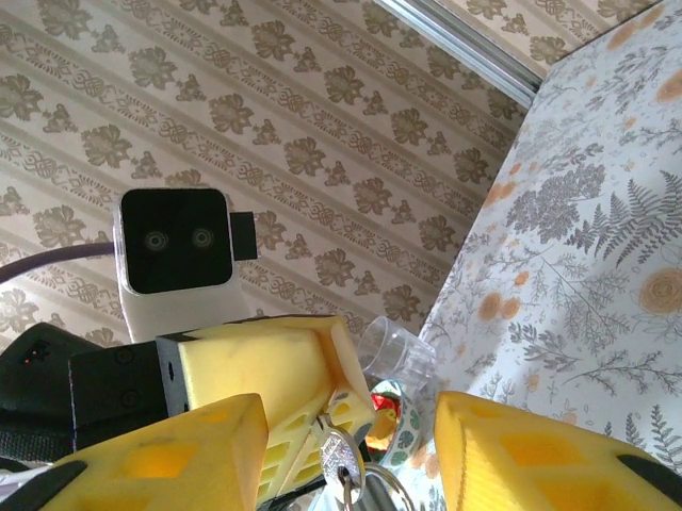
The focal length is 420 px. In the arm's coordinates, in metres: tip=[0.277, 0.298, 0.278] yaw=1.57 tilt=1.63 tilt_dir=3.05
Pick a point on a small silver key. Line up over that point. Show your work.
Small silver key: pixel (339, 458)
Where the gripper would land: (349, 413)
Offset right in the image ~ -0.020 m
Offset up in the image ~ 0.009 m (measured in the arm's xy plane; from this camera angle, the point appears below the landing spot)
Image right, in the arm's axes = (cos(yaw), sin(yaw)) = (cos(1.57), sin(1.57)) = (0.001, 1.000)
Image up, in the arm's axes = (-sin(yaw), cos(yaw)) = (-1.000, 0.001)
Move = offset right * image right + offset up * image up = -0.020 * (0.001, 1.000) + 0.009 * (-1.000, 0.001) = (-0.009, -0.020) m
Goal = tip + move = (0.277, 0.298) + (-0.009, -0.020) = (0.268, 0.278) m
Distance to move = sqrt((-0.009)**2 + (-0.020)**2) = 0.022 m
Lined up before moving (within 0.02 m)? 0.022 >= 0.02, so no
